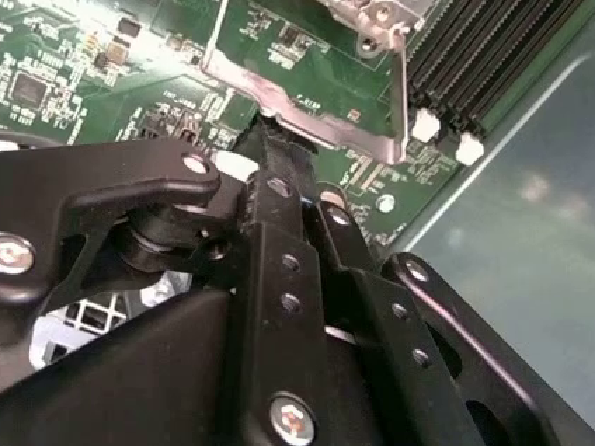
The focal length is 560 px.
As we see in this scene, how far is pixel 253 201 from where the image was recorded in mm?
112

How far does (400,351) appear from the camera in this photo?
0.09 metres

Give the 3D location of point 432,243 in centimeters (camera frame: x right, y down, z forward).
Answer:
(5.4, 0.8, 23.4)

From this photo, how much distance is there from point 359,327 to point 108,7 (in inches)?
5.61

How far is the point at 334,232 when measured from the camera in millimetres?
121

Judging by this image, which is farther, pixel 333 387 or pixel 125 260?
pixel 125 260

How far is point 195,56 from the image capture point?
0.19 m

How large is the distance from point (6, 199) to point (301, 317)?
0.147ft

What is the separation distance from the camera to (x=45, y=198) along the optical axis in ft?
0.26

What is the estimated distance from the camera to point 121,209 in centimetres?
9.4

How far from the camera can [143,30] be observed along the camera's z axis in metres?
0.18

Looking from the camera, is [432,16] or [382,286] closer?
[382,286]

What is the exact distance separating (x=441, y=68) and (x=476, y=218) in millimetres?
58

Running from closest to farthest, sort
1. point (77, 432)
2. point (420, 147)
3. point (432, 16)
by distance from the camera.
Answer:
point (77, 432)
point (432, 16)
point (420, 147)

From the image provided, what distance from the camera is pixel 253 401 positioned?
0.06m

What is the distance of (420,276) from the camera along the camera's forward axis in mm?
122

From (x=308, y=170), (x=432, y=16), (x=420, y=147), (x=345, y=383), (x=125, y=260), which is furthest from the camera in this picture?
(x=420, y=147)

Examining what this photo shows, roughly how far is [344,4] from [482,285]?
0.11 metres

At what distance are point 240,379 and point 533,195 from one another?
158mm

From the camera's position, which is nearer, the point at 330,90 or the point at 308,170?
the point at 308,170

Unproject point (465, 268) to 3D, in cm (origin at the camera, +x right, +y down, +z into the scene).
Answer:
(6.1, 1.6, 21.3)

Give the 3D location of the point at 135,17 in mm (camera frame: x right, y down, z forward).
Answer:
(-55, -70, 180)
